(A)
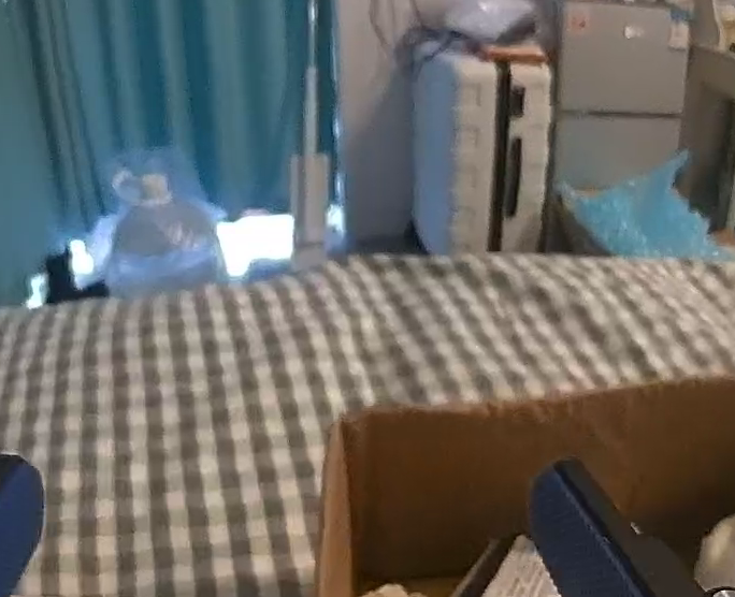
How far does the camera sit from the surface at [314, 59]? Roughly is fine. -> 6 ft from the camera.
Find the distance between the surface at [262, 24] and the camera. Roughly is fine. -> About 6 ft.
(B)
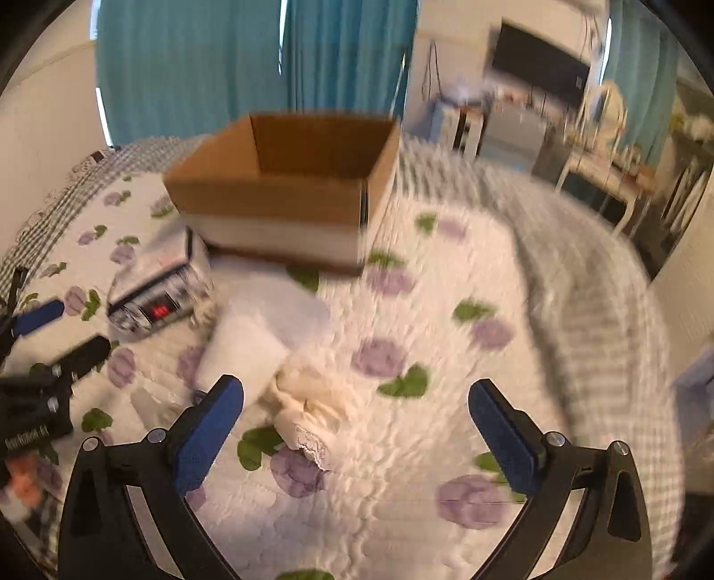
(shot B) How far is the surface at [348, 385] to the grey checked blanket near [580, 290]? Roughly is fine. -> Straight line: 1 ft.
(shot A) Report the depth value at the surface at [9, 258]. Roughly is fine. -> The surface at [9, 258] sits about 5 ft away.
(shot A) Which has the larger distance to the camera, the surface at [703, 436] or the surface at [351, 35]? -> It's the surface at [351, 35].
